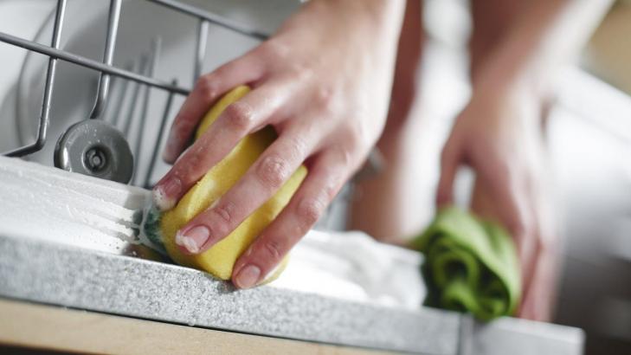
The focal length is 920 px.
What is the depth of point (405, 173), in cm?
85.0
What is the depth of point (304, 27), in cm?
52.5
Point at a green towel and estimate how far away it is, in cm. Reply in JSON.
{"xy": [469, 265], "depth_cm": 58.7}
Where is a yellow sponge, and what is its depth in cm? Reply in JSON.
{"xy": [221, 186], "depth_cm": 43.6}
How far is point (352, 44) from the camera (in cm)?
54.6
